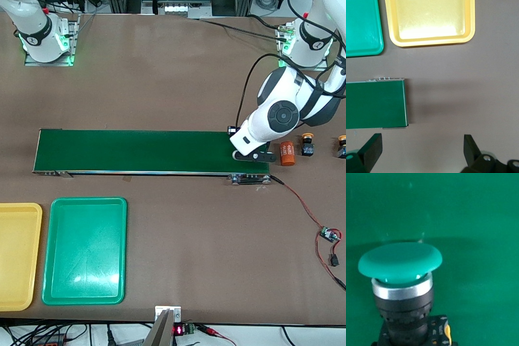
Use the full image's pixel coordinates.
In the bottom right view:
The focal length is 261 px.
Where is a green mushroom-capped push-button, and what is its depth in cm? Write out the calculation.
Position in the image: (401, 262)
Edges: (358, 263), (441, 263)
Size in pixels = 441 - 358 = 83 px
Physical size ≈ 4.1 cm
Depth = focal length * physical size / size in pixels = 261 * 4.1 / 83 = 12.9 cm
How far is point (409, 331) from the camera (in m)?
0.126
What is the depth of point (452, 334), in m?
0.178
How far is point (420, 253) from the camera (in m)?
0.132
